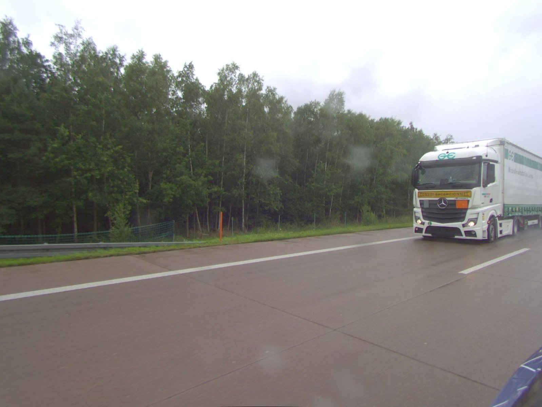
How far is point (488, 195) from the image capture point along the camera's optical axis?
12253 millimetres

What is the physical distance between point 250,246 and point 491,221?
8757 millimetres

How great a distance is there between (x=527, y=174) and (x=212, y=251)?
1541 centimetres

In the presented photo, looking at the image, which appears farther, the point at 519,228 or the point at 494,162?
the point at 519,228

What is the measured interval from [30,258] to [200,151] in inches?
887

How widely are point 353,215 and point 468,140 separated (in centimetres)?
2736

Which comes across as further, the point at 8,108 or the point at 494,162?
the point at 8,108

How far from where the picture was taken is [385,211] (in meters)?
51.7

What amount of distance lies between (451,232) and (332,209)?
29720 mm

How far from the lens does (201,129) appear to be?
93.8 ft

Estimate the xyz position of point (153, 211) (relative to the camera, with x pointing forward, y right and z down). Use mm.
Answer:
(25863, -9156, 560)

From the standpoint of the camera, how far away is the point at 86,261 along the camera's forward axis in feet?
26.3

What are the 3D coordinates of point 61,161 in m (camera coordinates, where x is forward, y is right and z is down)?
(19.41, -12.35, -2.34)

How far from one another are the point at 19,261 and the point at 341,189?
3440 centimetres

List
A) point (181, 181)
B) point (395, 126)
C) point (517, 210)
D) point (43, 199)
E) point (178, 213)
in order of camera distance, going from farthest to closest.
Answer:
point (395, 126), point (178, 213), point (181, 181), point (43, 199), point (517, 210)

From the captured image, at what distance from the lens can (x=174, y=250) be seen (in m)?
9.79

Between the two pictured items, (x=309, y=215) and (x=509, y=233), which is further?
(x=309, y=215)

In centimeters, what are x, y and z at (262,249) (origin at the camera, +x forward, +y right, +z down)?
(1016, -26, 134)

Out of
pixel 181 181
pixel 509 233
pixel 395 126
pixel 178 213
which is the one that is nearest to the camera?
pixel 509 233

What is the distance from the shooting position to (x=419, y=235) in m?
14.8

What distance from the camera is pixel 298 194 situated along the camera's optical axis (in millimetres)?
35699

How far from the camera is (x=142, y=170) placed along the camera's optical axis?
1261 inches

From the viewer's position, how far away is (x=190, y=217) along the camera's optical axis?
31853 mm
